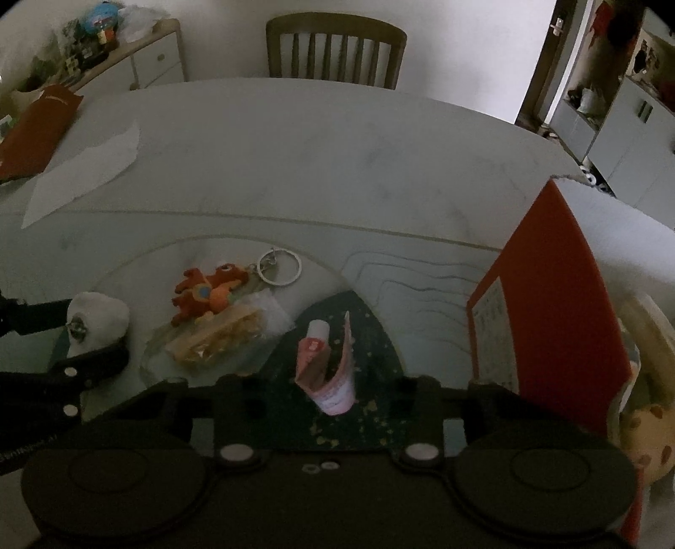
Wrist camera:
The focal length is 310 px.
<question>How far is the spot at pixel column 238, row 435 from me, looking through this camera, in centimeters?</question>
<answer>6.3 cm</answer>
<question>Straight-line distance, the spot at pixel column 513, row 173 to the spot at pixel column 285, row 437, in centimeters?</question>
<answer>34.5 cm</answer>
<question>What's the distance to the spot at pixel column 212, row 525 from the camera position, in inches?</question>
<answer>1.4 in</answer>
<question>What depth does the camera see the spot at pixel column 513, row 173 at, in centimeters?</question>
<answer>29.8 cm</answer>
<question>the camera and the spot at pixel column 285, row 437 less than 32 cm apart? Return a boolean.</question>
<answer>True</answer>
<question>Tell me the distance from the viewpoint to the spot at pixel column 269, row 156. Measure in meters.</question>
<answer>0.274 m</answer>
